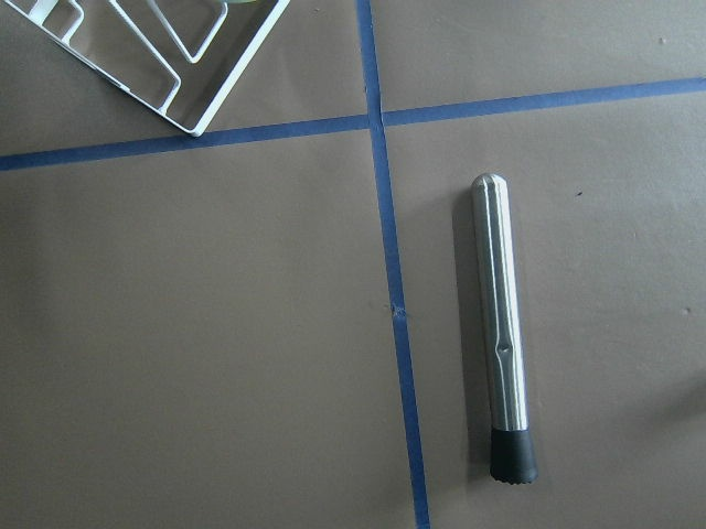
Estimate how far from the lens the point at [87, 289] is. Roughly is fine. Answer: 350 millimetres
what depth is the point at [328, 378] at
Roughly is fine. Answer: 358 millimetres
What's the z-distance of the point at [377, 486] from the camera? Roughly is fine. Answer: 362 millimetres
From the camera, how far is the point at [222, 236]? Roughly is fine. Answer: 352 millimetres
